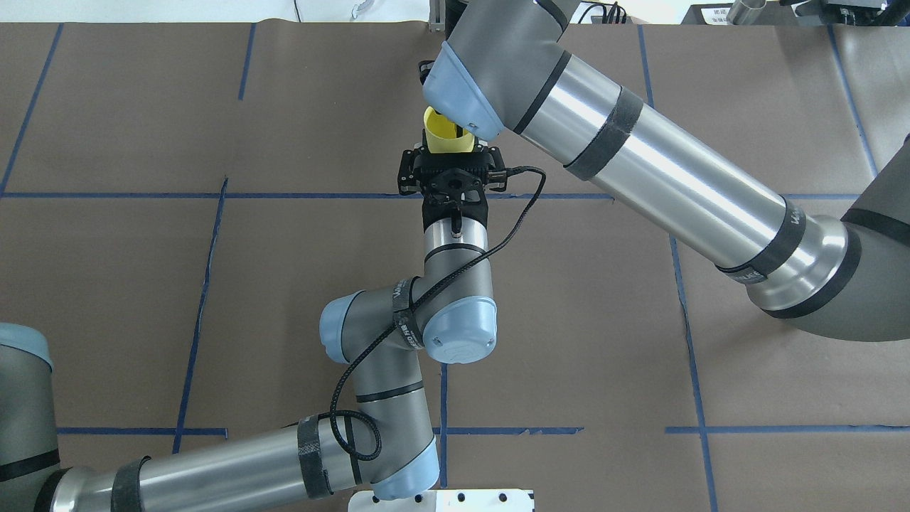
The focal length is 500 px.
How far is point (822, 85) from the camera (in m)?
0.988
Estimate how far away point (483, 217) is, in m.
0.578
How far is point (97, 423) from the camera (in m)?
0.757
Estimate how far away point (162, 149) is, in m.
0.931
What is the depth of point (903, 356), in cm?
80.0
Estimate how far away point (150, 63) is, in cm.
99.5
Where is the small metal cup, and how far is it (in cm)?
(742, 12), 107.7 cm
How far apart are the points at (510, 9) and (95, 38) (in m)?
1.060
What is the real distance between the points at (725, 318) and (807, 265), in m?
0.466
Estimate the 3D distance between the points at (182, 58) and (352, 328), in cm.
79.3
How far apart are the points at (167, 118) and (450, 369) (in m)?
0.717
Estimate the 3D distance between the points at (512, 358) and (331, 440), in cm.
36.2
